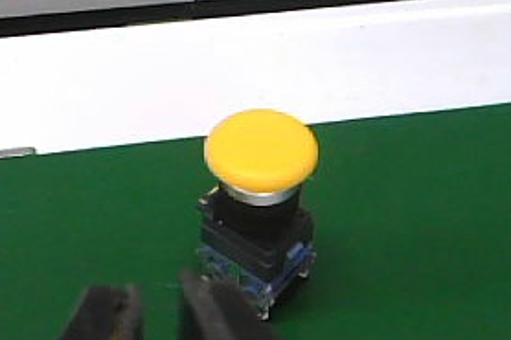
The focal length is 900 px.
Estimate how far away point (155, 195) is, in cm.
39.0
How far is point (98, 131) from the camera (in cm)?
52.2
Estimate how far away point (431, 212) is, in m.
0.377
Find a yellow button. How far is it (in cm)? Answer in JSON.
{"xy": [261, 151], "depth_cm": 30.7}
